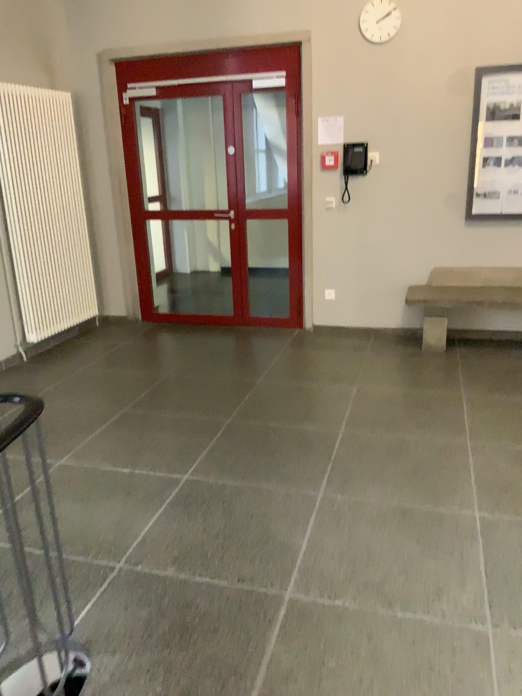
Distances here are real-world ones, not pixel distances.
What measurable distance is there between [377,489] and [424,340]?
2.09m

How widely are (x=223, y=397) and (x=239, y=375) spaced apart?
0.41 meters

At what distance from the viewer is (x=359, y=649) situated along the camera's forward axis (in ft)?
6.11

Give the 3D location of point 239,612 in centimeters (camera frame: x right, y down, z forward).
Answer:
(-7, 95, 203)

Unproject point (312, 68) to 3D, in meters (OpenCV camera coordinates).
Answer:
(0.42, -2.18, 4.64)

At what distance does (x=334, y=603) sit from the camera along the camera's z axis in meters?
2.05

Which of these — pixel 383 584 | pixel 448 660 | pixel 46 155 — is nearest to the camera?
pixel 448 660

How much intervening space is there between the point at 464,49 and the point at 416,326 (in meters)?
2.16

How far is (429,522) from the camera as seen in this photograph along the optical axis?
2.49 metres

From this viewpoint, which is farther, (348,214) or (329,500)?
(348,214)

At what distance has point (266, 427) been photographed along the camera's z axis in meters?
3.46

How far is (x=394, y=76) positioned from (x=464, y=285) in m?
1.74

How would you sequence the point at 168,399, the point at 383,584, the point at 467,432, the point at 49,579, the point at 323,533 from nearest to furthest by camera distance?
1. the point at 49,579
2. the point at 383,584
3. the point at 323,533
4. the point at 467,432
5. the point at 168,399

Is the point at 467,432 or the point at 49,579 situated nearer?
the point at 49,579

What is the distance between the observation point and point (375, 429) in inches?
132

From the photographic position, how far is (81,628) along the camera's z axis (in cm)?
199

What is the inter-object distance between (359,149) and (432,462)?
9.13 feet

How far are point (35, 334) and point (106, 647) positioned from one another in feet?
11.1

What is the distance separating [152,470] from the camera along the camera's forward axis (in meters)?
2.99

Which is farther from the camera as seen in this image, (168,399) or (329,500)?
(168,399)

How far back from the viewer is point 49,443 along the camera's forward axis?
330 centimetres

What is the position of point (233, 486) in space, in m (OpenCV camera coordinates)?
(-0.13, 0.71, 2.82)

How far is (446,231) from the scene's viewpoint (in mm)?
4734
